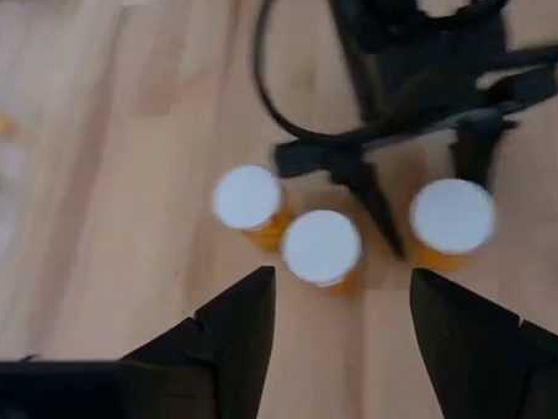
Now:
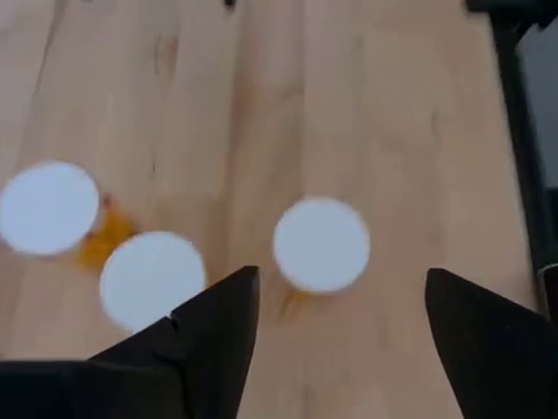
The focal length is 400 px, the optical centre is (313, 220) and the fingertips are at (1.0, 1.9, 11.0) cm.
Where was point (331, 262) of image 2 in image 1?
[462, 228]
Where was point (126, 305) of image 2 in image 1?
[304, 264]
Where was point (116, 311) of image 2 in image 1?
[297, 269]
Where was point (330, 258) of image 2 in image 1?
[462, 223]
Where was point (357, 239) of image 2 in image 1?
[485, 208]
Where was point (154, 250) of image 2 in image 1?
[320, 224]
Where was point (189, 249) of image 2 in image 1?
[346, 222]
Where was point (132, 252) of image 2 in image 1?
[305, 225]
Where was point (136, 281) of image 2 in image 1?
[309, 247]
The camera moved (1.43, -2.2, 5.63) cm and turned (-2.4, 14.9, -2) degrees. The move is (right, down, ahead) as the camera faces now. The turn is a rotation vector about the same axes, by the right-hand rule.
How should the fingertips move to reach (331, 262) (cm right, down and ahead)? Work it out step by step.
Match in image 1: (462, 228)
Lens distortion: small
With the camera's turn undone = (462, 228) rotated by (2.4, -14.9, 2) degrees = (352, 214)
Parallax in y = 214 - 262 = -48 px
Pixels from centre = 214 - 220 = -6 px
Depth = (focal length * move down - pixels from centre * move ahead) / parallax = (400 * (-2.2) - (-6) * 5.63) / (-48) = (-880 - (-33.78)) / (-48) = -846.22 / (-48) = 17.6 cm
Right of the camera = (x - centre x) * depth / focal length = (331 - 313) * 17.6 / 400 = 0.8 cm
Down from the camera = (y - centre y) * depth / focal length = (262 - 220) * 17.6 / 400 = 1.8 cm
From the fingertips = (right, down, depth) - fingertips = (0.8, 1.8, 17.6) - (1.0, 1.9, 11.0) = (-0.2, -0.1, 6.6) cm
Is that point where the fingertips would close? no
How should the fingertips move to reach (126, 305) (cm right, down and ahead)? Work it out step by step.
Match in image 1: (304, 264)
Lens distortion: small
With the camera's turn undone = (304, 264) rotated by (2.4, -14.9, 2) degrees = (196, 246)
Parallax in x = 196 - 126 = 70 px
Pixels from centre = 196 - 313 = -117 px
Depth = (focal length * move right - pixels from centre * move ahead) / parallax = (400 * 1.43 - (-117) * 5.63) / 70 = (572 - (-658.71)) / 70 = 1230.71 / 70 = 17.6 cm
Right of the camera = (x - centre x) * depth / focal length = (126 - 313) * 17.6 / 400 = -8.2 cm
Down from the camera = (y - centre y) * depth / focal length = (305 - 220) * 17.6 / 400 = 3.7 cm
From the fingertips = (right, down, depth) - fingertips = (-8.2, 3.7, 17.6) - (1.0, 1.9, 11.0) = (-9.2, 1.8, 6.6) cm
Is that point where the fingertips would close? no
